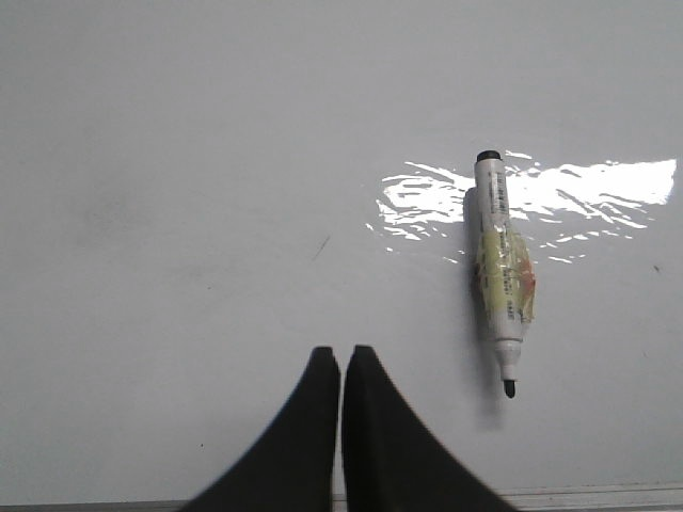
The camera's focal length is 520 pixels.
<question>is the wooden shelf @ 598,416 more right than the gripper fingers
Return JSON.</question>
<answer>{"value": null}</answer>
<question>my fingertips and the light glare @ 576,187, less than 40 cm apart? Return JSON.</question>
<answer>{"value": true}</answer>
<question>Where in the image can you see the whiteboard? Return JSON.</question>
<answer>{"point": [213, 160]}</answer>
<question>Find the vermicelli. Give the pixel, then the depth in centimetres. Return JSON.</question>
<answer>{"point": null, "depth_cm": null}</answer>
